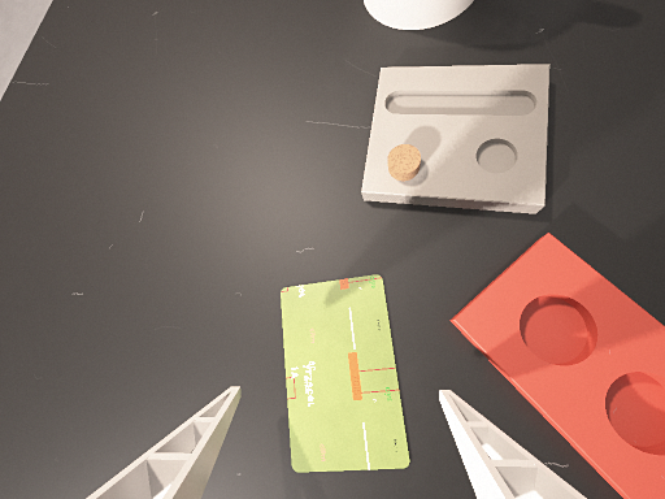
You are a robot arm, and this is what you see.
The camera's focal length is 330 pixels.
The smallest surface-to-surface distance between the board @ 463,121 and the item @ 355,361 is 3.9cm.
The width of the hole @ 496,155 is 1.8cm.
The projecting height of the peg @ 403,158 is 0.8cm.
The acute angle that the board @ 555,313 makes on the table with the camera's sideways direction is 49 degrees.
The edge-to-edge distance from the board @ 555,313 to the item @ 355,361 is 2.8cm.
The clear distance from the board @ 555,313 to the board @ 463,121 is 1.2cm.
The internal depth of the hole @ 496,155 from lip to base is 0.4cm.
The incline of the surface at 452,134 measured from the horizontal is 0 degrees.
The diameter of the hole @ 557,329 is 2.8cm.
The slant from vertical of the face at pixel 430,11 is 2 degrees.
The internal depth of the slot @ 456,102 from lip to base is 0.4cm.
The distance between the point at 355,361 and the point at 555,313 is 9.1cm.
